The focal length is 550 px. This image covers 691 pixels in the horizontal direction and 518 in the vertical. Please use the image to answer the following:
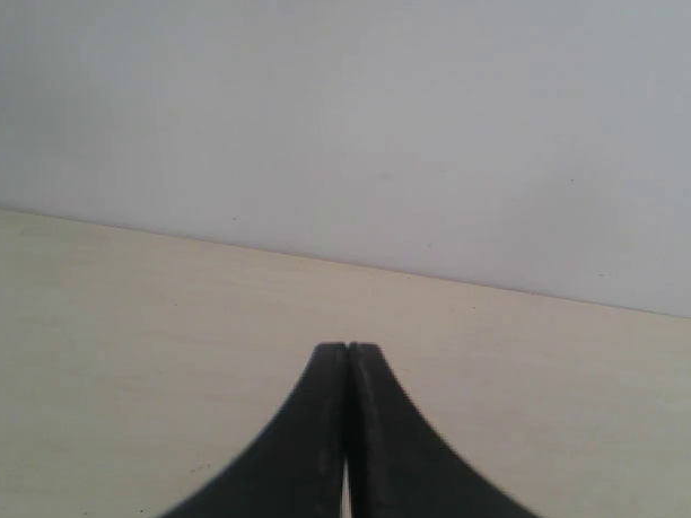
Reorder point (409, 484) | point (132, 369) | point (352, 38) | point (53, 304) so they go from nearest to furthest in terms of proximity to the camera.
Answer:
point (409, 484), point (132, 369), point (53, 304), point (352, 38)

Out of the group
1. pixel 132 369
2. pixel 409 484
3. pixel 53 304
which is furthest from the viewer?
pixel 53 304

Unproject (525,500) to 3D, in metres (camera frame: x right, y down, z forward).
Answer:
(0.127, 0.170, 0.403)

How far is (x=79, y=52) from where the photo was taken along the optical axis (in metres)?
0.570

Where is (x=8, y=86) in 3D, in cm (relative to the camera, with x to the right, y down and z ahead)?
(-35.4, -18.2, 58.4)

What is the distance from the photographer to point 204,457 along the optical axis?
381 millimetres

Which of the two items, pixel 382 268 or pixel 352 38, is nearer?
pixel 352 38

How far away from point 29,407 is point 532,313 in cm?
53.2

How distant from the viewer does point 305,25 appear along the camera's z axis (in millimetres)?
563

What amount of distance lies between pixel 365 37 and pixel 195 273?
30.9cm

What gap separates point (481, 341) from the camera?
59.4cm

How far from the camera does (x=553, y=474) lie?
0.432 meters

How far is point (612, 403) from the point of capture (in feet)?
1.768

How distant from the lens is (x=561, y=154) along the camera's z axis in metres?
0.647

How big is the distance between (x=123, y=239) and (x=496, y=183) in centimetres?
44.1

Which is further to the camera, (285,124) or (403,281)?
(403,281)

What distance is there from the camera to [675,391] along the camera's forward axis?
582mm

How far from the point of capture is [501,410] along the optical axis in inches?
19.37

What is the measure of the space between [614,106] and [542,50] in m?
0.111

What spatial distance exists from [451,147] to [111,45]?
0.380m

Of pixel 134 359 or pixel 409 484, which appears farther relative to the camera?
pixel 134 359

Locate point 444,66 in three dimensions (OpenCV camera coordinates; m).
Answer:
(0.106, -0.207, 0.590)

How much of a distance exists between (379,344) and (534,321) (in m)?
0.224
